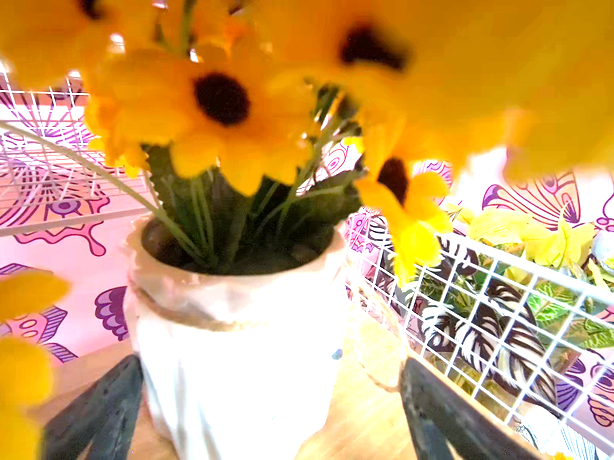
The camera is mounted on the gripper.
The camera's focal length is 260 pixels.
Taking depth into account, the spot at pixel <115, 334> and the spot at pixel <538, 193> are 641 millimeters apart.
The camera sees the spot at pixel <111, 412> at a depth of 68 millimeters.
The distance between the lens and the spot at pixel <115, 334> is 324 millimeters.
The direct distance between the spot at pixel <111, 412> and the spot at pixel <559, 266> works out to 436 millimeters.
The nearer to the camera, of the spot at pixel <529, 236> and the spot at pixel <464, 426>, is the spot at pixel <464, 426>.
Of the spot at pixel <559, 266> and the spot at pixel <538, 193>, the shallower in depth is the spot at pixel <559, 266>.
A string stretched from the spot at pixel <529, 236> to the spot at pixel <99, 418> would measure 468 millimeters.
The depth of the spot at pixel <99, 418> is 63 millimeters.
